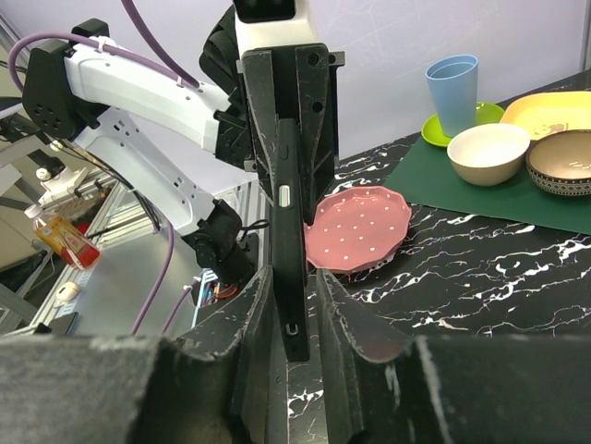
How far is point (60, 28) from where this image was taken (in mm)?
658

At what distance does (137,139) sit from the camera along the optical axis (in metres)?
0.483

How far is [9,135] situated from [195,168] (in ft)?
1.232

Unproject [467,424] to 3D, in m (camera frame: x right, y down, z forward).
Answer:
(0.014, 0.016, 0.030)

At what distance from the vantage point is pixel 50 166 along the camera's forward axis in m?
1.295

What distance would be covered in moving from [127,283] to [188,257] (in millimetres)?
150

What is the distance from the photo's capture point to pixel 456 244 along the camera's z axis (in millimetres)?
524

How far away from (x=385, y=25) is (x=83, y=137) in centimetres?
56.2

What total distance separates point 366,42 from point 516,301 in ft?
1.765

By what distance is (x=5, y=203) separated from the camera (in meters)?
2.450

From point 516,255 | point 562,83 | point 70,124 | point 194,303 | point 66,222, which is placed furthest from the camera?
point 66,222

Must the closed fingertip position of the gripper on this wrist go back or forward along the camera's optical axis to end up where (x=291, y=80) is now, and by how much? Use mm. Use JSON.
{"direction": "forward", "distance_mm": 109}

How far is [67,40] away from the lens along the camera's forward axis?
1.277 feet

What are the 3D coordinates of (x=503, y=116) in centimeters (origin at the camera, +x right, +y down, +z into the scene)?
(36.3, -19.5, 63.6)

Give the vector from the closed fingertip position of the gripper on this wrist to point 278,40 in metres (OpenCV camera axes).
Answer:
(-0.013, -0.152, 0.108)

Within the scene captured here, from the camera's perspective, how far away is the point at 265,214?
0.770 m

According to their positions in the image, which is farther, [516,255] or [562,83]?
[562,83]

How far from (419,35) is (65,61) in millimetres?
608

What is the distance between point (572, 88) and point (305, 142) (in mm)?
710

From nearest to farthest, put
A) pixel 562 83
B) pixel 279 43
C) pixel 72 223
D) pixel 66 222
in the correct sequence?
pixel 279 43
pixel 562 83
pixel 66 222
pixel 72 223

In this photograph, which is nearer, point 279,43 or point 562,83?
point 279,43

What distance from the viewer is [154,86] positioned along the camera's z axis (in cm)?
38.7

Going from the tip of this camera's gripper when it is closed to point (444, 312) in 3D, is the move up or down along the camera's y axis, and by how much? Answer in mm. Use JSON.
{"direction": "down", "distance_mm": 90}

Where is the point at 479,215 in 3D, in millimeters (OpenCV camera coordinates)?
(273, -16, 545)

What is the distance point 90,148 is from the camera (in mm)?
459

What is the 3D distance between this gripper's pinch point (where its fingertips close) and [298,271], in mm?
2

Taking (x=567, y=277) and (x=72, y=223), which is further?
(x=72, y=223)
